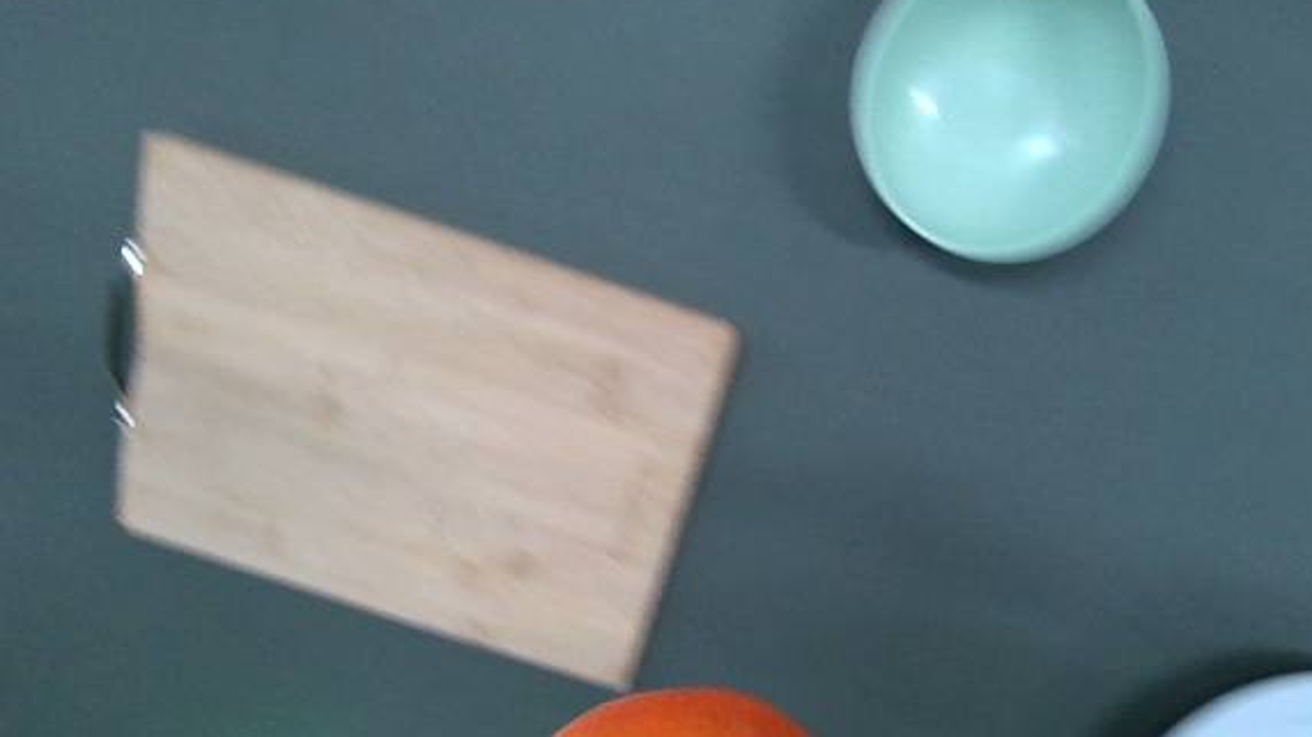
Operator: The green bowl at pixel (1014,63) would end up on which side, right or left, if the picture were turned through 360°?
Robot: right
Operator: If you had to point to where the wooden cutting board at pixel (430,425) is, would you point left or right of centre?
Robot: left
Operator: Which half of the picture would contain the part of the wooden cutting board at pixel (430,425), right or left, after a flip that keeps the top and bottom edges where they are?
Robot: right
